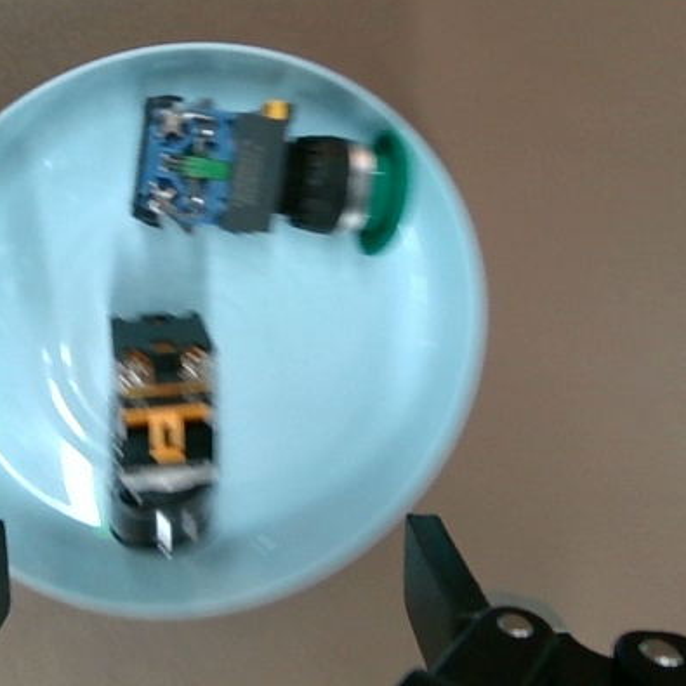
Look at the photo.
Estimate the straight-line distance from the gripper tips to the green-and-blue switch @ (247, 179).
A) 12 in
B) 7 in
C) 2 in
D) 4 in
D)
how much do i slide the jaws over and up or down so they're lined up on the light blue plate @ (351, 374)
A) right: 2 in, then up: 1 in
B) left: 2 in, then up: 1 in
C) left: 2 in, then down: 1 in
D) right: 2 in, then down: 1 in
A)
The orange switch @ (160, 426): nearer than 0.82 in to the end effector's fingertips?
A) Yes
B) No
B)
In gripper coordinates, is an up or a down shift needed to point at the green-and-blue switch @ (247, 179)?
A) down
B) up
B)
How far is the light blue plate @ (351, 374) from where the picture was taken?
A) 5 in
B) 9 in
B)
